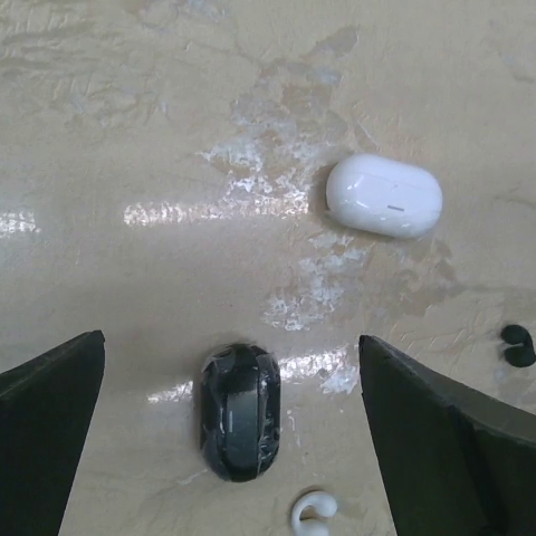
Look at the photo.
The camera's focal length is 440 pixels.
In image terms, is the white earbud left of the end effector?
Answer: No
